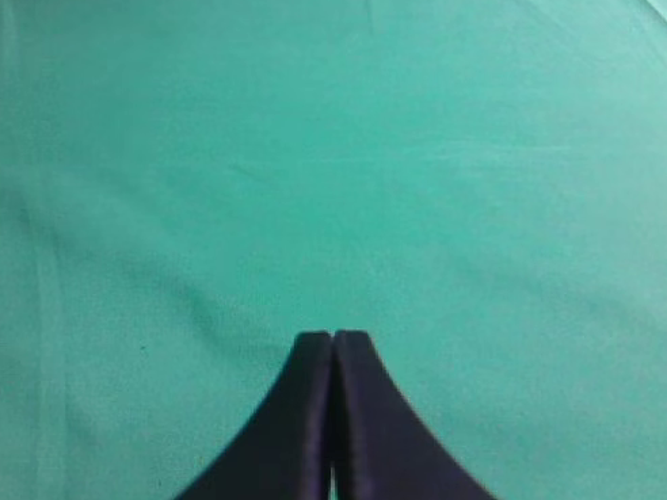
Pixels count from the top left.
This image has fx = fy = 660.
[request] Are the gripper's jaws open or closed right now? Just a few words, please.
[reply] Closed, or very nearly so
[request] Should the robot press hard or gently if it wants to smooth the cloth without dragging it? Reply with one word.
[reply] Gently
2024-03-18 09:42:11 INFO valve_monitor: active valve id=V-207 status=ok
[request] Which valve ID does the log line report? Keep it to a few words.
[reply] V-207
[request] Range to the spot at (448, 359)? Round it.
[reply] around 29 cm
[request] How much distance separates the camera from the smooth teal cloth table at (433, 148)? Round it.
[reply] around 38 cm
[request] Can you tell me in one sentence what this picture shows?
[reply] A dark gripper points out over a surface covered in lightly creased green-teal cloth, with nothing else lying on it.
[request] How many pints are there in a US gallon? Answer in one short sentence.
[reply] There are eight pints in a US gallon.
